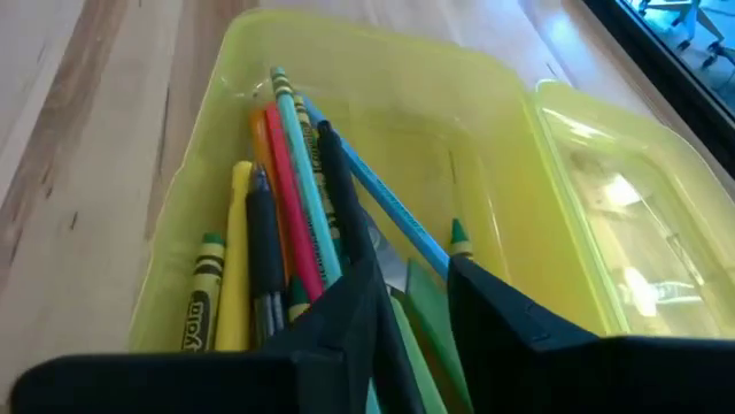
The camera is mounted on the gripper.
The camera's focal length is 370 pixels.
1. In pixel coordinates where y counts downward from the top row, which of the orange pencil at (x=261, y=147) or the blue pencil at (x=430, y=248) has the larger y value?
A: the blue pencil B: the orange pencil
A
2. If someone pokes the right side of the orange pencil at (x=261, y=147) from the camera's perspective, does it slide closer or farther with respect to the blue pencil at (x=430, y=248)?
A: closer B: farther
B
3. To find the blue pencil at (x=430, y=248) in the image after spotting the orange pencil at (x=261, y=147), should I look right or left?
A: right B: left
A
